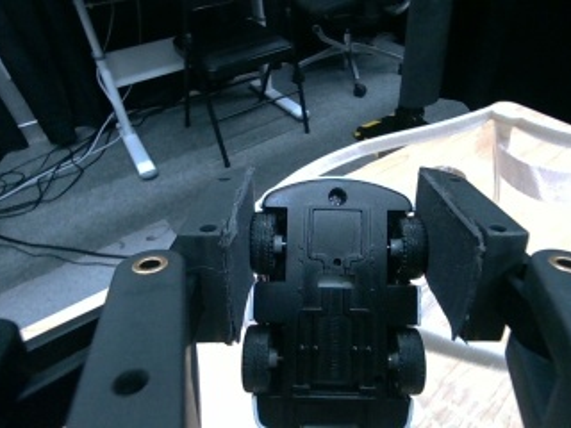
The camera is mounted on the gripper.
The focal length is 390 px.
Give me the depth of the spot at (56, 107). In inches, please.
67 inches
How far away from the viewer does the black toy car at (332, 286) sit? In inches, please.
4 inches
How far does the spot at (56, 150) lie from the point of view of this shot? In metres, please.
1.77 metres
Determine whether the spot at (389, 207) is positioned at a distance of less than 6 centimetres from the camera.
nope
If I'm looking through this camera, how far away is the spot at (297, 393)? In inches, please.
4 inches
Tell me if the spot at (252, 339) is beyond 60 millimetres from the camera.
yep
